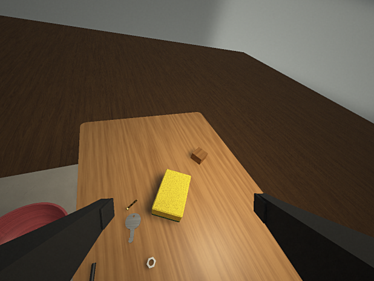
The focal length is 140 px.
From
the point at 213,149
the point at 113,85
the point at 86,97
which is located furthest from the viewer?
the point at 113,85

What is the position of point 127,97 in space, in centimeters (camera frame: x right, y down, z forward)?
(-68.8, -50.6, 166.0)

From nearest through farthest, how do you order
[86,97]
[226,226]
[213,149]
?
[226,226] → [213,149] → [86,97]

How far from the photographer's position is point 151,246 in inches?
9.89

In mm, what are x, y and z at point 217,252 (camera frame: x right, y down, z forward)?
(58, 211, 263)

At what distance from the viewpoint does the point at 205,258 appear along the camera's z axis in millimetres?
254

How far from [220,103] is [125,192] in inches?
76.16

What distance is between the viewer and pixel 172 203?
27.5cm

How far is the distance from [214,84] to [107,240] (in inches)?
101.43

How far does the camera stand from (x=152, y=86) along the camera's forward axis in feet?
6.408

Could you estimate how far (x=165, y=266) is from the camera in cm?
23.6

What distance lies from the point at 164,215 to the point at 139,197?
71 millimetres

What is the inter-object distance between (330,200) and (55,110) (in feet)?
8.359

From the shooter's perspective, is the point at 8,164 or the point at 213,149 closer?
the point at 213,149

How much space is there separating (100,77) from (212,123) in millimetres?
1571

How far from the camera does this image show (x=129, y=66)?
226.9 cm

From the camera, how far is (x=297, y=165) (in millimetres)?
1416

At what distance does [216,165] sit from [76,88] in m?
1.862

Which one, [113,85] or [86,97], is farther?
[113,85]

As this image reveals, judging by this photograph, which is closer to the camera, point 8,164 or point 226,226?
point 226,226

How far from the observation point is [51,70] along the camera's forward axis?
1.729m

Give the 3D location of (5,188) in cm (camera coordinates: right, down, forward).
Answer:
(-34.3, 9.0, 27.2)

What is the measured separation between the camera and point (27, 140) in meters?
1.029
